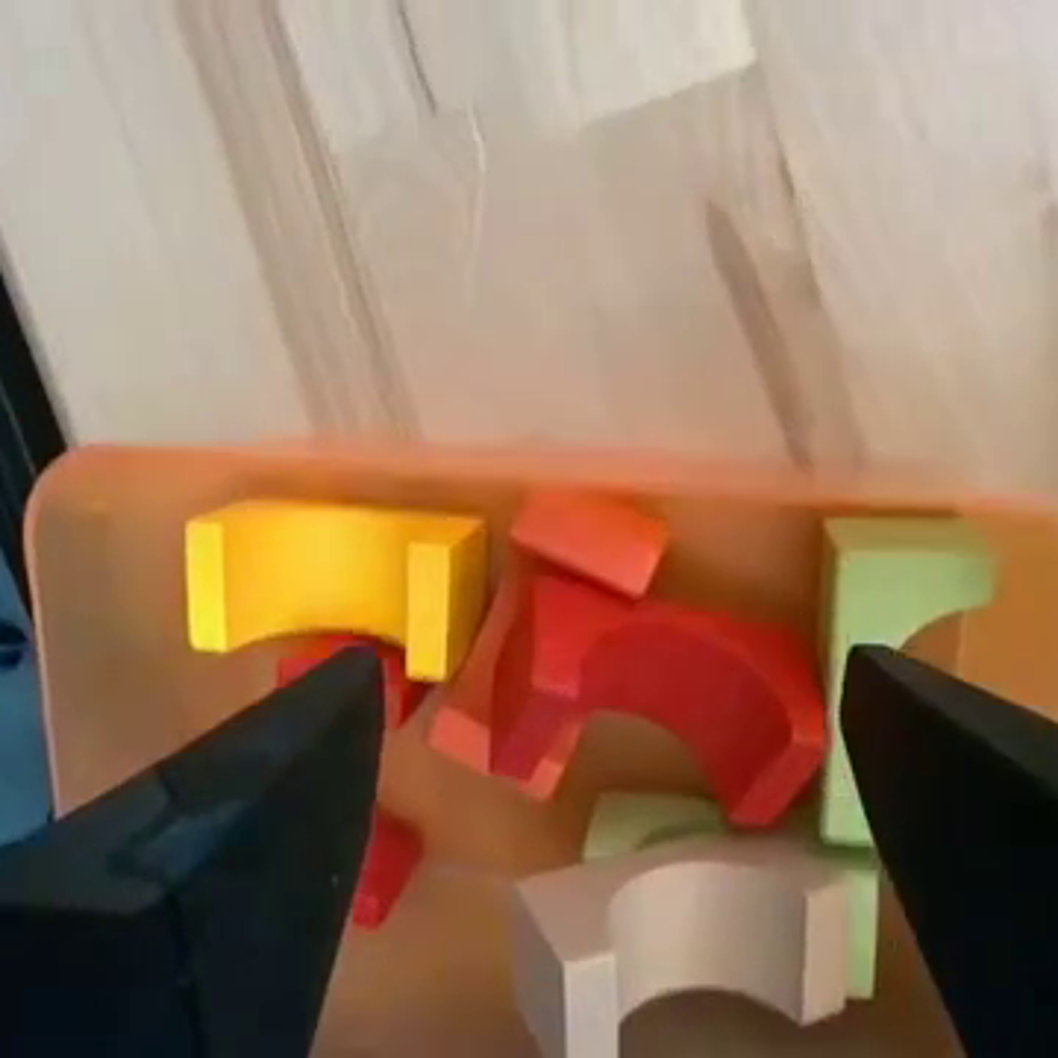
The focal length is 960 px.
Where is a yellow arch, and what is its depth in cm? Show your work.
Pixel: (336, 577)
Endpoints: (186, 576), (482, 600)
Size in pixels = sqrt((482 - 186)^2 + (600 - 576)^2) = 297 px
Actual size ≈ 6.2 cm
Distance = focal length * actual size / size in pixels = 960 * 6.2 / 297 = 20.0 cm
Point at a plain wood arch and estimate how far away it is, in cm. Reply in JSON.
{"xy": [703, 941], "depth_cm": 19.4}
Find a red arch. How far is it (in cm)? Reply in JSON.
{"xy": [674, 692], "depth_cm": 19.4}
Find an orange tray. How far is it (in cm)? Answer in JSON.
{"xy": [83, 545], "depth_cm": 18.2}
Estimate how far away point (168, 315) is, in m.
0.233
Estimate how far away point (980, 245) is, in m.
0.190
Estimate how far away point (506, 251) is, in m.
0.211
